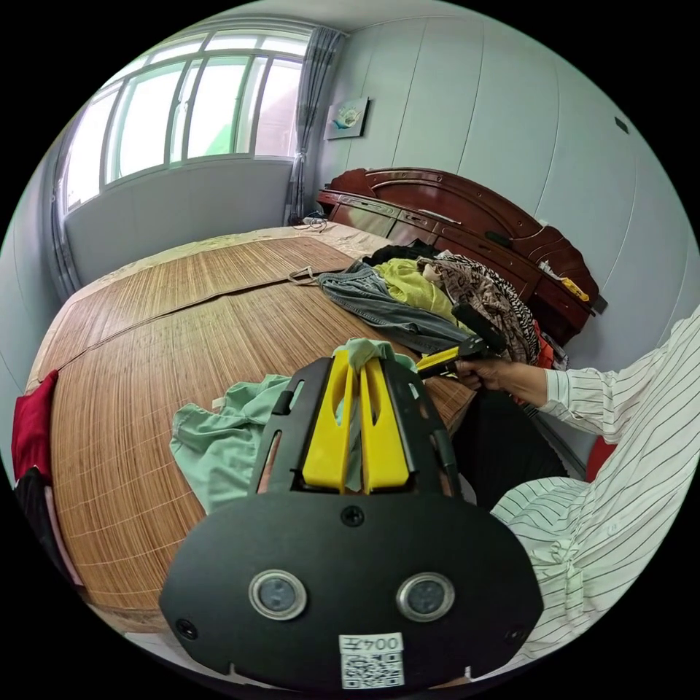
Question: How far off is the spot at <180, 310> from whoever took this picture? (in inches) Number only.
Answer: 23.2

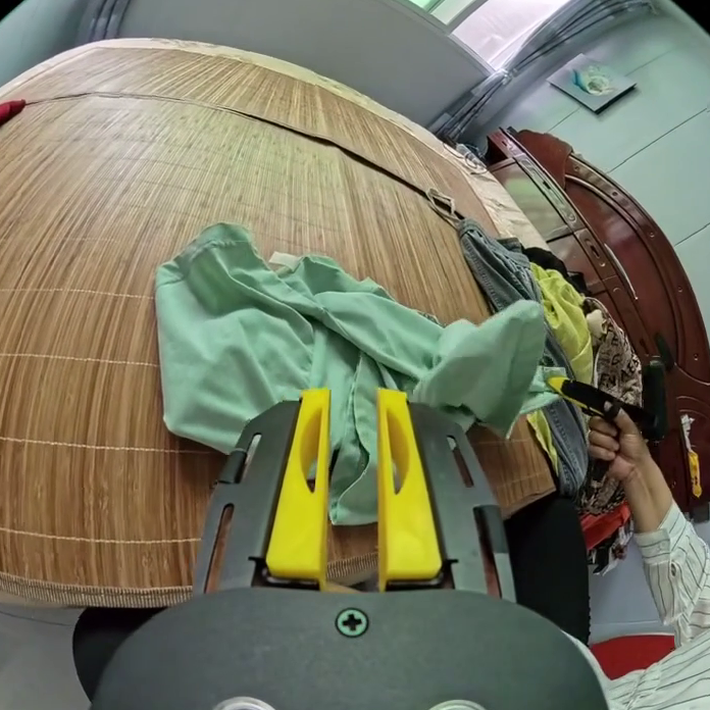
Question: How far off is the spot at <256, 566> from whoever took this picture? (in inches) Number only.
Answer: 2.1

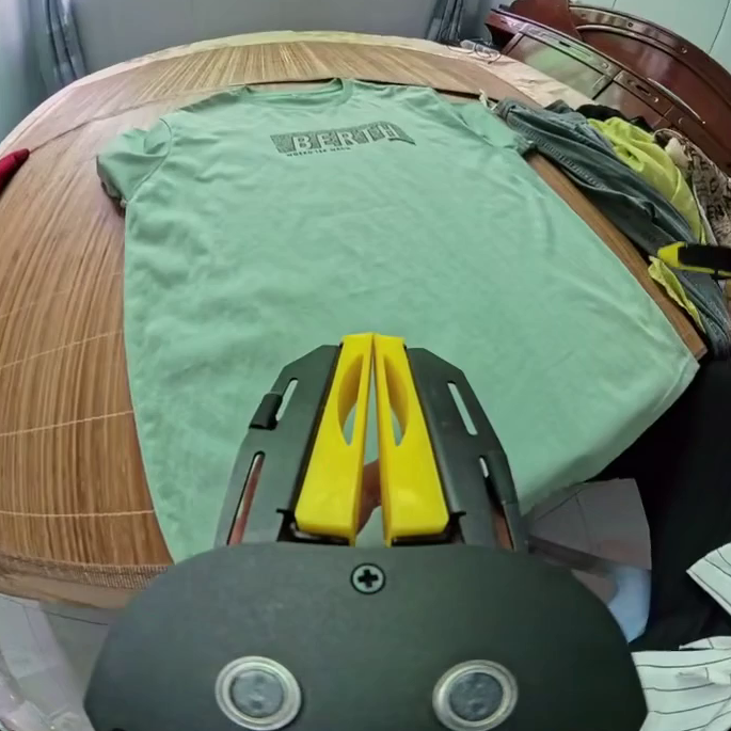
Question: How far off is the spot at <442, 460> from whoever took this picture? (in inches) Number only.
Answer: 3.0

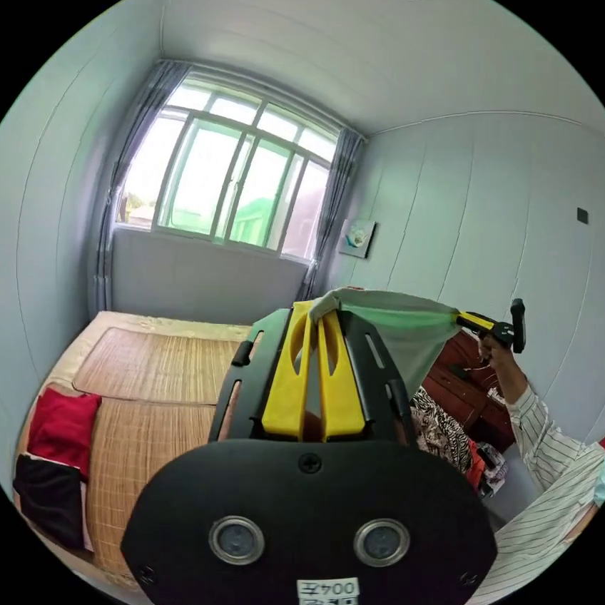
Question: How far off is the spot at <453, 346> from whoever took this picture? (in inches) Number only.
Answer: 52.9

